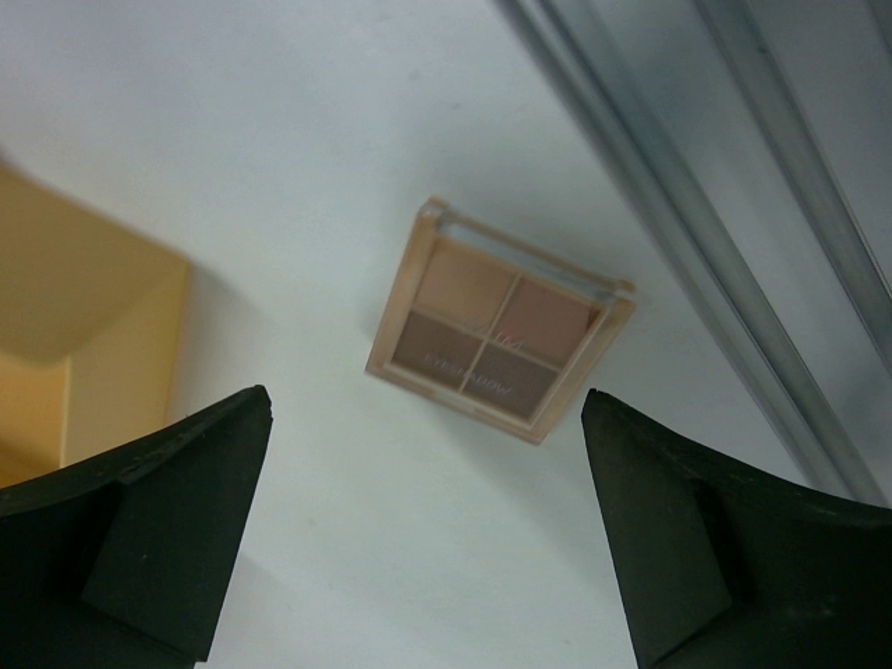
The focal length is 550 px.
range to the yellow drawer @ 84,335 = 6.2 in
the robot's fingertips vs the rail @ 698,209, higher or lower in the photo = lower
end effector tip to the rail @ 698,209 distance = 3.6 in
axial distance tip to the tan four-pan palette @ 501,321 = 1.3 in
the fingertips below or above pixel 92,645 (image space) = above
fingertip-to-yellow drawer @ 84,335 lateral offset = left: 3.9 in
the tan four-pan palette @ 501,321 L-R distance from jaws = right: 0.9 in
